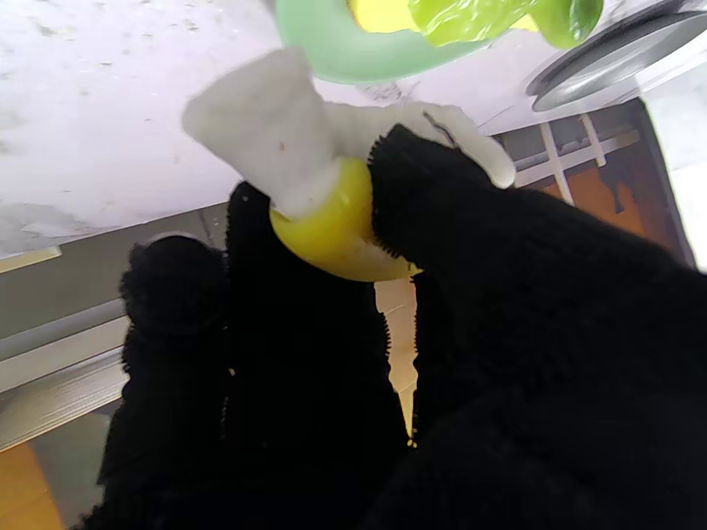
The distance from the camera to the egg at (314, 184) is 8 cm.
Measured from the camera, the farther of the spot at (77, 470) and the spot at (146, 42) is the spot at (77, 470).
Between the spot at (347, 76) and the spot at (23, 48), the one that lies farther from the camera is the spot at (347, 76).
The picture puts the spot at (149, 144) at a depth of 25 cm.
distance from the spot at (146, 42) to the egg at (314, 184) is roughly 14 cm
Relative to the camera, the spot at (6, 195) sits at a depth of 24 cm.
